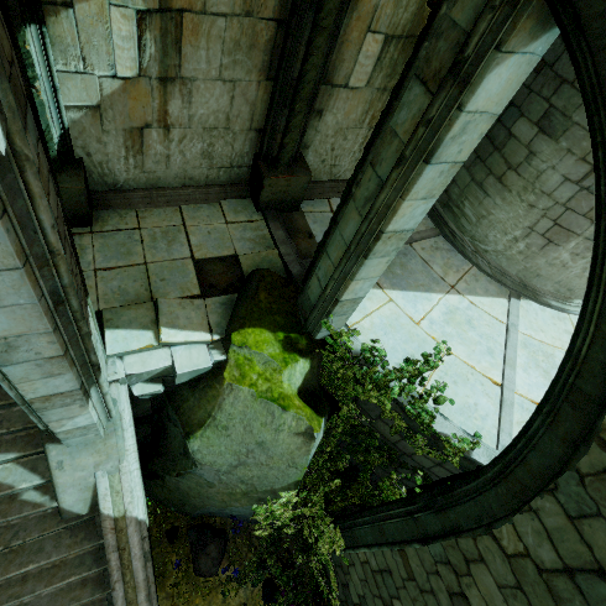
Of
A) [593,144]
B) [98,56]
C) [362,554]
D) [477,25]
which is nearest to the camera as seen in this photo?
[593,144]

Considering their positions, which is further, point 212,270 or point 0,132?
point 212,270

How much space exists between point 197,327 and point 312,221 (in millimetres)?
3522

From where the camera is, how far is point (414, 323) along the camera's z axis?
7.67 meters

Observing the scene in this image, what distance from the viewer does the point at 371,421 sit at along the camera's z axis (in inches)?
293

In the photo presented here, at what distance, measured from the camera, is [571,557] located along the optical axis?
3170mm

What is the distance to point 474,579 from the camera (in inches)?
164

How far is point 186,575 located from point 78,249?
611cm

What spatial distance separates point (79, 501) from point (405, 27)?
890 centimetres

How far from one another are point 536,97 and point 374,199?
195 inches

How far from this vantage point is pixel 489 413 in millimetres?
7079

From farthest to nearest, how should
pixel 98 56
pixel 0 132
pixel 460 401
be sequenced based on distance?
pixel 460 401 > pixel 98 56 > pixel 0 132

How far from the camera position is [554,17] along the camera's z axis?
2.63 meters

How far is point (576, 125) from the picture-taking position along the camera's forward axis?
6680 millimetres

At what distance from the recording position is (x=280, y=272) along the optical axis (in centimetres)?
723

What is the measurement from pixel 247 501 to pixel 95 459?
2993 mm

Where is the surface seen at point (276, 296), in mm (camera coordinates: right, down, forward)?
(-468, -141, 6665)

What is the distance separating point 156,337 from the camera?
600 centimetres

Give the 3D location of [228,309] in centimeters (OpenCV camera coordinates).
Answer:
(-128, 9, 665)

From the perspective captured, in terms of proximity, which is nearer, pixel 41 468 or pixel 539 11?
pixel 539 11

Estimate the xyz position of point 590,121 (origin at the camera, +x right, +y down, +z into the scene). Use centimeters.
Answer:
(185, -118, 258)

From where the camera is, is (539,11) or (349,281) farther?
(349,281)

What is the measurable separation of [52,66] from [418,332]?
715 centimetres
